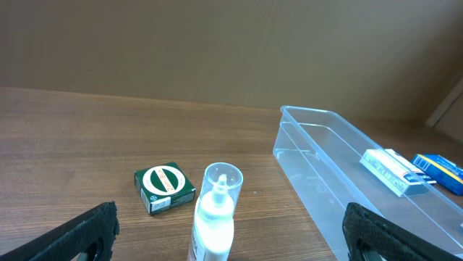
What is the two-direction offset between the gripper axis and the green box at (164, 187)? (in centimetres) The gripper should go 8.8 centimetres left and 13.1 centimetres down.
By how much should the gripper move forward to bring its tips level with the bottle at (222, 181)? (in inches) Roughly 2.8 inches ahead of the tips.
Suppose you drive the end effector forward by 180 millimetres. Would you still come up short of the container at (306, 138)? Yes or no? Yes
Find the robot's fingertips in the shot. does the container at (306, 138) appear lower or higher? In the shot, the container at (306, 138) appears higher than the robot's fingertips.
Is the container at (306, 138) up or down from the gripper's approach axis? In the gripper's own frame, pointing straight at the container at (306, 138) requires the gripper to move down.
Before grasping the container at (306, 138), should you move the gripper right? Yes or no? Yes
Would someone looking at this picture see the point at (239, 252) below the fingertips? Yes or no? Yes.
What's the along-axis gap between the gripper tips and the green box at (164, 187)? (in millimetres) The green box at (164, 187) is 175 millimetres ahead.
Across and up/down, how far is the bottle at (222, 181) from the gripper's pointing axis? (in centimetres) The in-plane displacement from the gripper axis to the bottle at (222, 181) amounts to 0.6 centimetres left and 3.9 centimetres down.
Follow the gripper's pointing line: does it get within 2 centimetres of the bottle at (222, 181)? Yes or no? No
